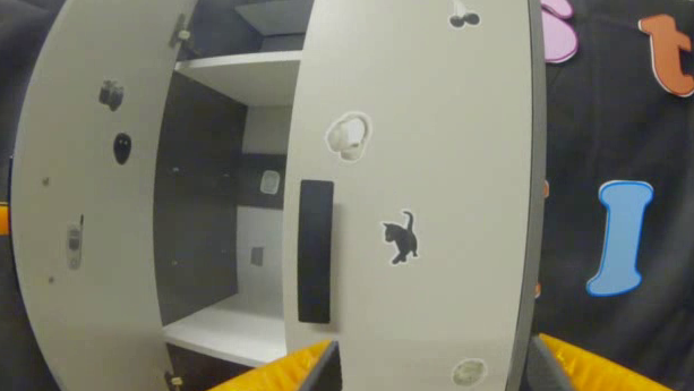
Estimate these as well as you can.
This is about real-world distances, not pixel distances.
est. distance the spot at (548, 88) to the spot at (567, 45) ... 0.14 m.
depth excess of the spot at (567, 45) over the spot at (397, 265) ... 0.28 m.
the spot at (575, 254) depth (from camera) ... 0.69 m.
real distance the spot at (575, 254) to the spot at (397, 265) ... 0.55 m.
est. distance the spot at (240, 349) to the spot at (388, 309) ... 0.25 m.
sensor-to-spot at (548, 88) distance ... 0.67 m.
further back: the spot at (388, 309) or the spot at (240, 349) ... The spot at (240, 349).
